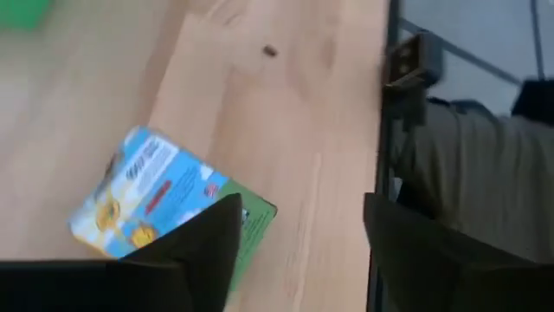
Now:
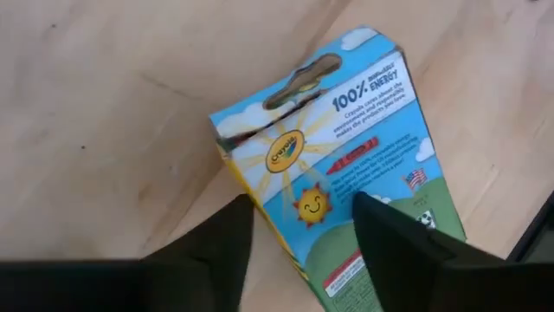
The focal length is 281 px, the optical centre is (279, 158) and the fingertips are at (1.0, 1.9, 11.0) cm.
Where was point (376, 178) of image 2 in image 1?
[182, 202]
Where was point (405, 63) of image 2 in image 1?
[164, 136]
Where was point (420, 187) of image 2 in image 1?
[217, 193]
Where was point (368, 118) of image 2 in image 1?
[155, 173]
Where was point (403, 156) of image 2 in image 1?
[193, 181]
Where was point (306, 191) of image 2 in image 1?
[134, 230]
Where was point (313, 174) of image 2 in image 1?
[135, 219]
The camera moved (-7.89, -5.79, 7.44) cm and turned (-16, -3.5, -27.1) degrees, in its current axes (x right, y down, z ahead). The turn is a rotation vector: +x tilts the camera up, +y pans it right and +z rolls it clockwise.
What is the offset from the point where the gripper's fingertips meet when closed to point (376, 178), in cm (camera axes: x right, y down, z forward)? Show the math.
Same point in image 1: (182, 202)
Lens distortion: small
With the camera's turn undone = (182, 202) rotated by (16, 3.5, 27.1) degrees = (208, 81)
Shift in x = 208 - 376 = -168 px
Pixels from centre = 208 - 279 = -71 px
Depth = (focal length · move right - pixels from centre · move ahead) / shift = (281 · (-7.89) - (-71) · 7.44) / (-168) = (-2217.09 - (-528.24)) / (-168) = -1688.85 / (-168) = 10.1 cm
Right of the camera = (x - centre x) · depth / focal length = (376 - 279) · 10.1 / 281 = 3.5 cm
Down from the camera = (y - centre y) · depth / focal length = (178 - 158) · 10.1 / 281 = 0.7 cm
From the fingertips = (right, down, depth) - fingertips = (3.5, 0.7, 10.1) - (1.0, 1.9, 11.0) = (2.5, -1.2, -0.9) cm
Would closing now pinch that exact spot? maybe
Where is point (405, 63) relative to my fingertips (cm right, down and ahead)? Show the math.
Same point in image 1: (164, 136)
Lens distortion: small
With the camera's turn undone = (164, 136) rotated by (16, 3.5, 27.1) degrees = (217, 6)
Shift in x = 217 - 405 = -188 px
Pixels from centre = 217 - 279 = -62 px
Depth = (focal length · move right - pixels from centre · move ahead) / shift = (281 · (-7.89) - (-62) · 7.44) / (-188) = (-2217.09 - (-461.28)) / (-188) = -1755.81 / (-188) = 9.3 cm
Right of the camera = (x - centre x) · depth / focal length = (405 - 279) · 9.3 / 281 = 4.2 cm
Down from the camera = (y - centre y) · depth / focal length = (63 - 158) · 9.3 / 281 = -3.1 cm
From the fingertips = (right, down, depth) - fingertips = (4.2, -3.1, 9.3) - (1.0, 1.9, 11.0) = (3.2, -5.0, -1.7) cm
Would closing now pinch that exact spot? no
